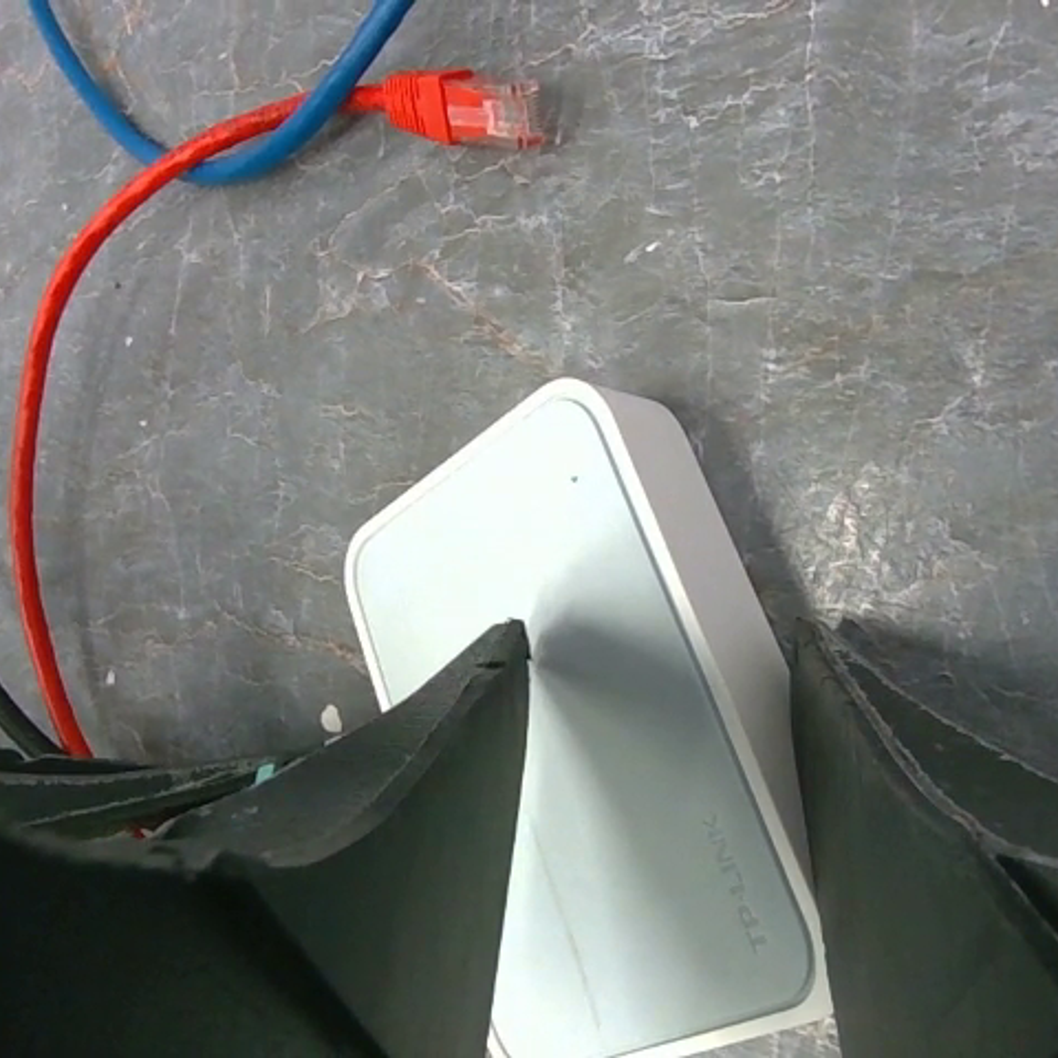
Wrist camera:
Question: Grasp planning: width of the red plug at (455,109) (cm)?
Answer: Measured across, the red plug at (455,109) comes to 1.4 centimetres.

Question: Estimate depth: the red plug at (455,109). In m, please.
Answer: The camera is separated from the red plug at (455,109) by 0.188 metres.

